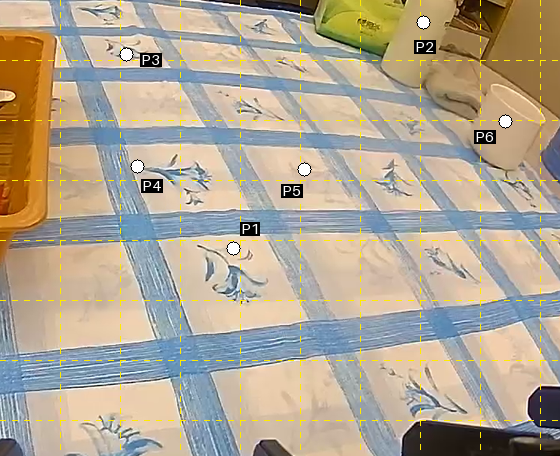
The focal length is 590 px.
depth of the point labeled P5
56.9 cm

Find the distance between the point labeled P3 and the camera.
64.1 cm

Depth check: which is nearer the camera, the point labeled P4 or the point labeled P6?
the point labeled P4

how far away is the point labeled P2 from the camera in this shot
78.3 cm

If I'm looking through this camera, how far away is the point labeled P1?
45.0 cm

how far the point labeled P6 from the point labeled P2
18.9 cm

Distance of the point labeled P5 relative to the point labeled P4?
16.4 cm

